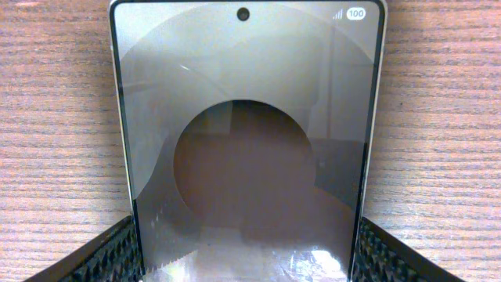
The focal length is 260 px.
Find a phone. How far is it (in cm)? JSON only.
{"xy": [247, 75], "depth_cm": 7.4}
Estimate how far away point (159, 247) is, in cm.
8.8
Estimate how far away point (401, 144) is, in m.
0.089
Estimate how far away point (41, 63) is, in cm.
8.4
